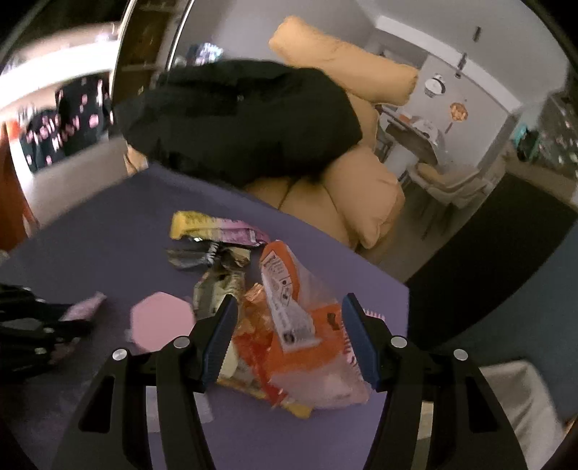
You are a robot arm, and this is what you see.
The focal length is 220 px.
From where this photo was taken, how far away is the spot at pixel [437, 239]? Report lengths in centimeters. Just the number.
206.4

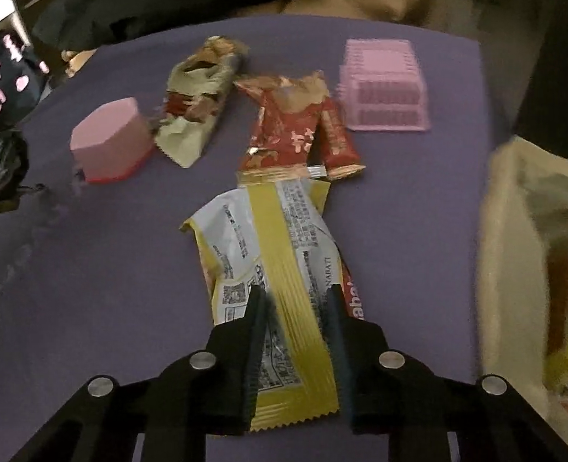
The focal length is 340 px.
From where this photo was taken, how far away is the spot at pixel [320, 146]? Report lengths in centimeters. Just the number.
19.0

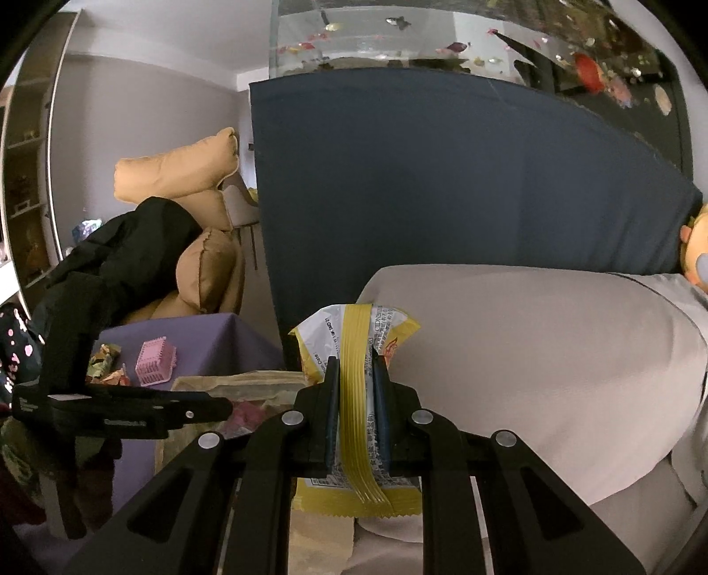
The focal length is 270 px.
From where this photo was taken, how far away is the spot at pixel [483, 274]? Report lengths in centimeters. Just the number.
26.7

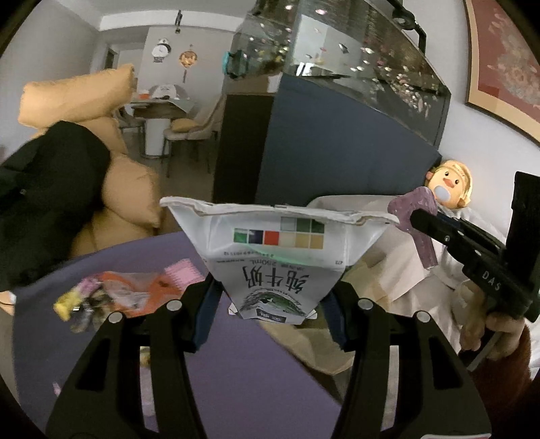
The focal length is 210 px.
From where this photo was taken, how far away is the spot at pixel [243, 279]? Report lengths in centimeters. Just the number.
8.4

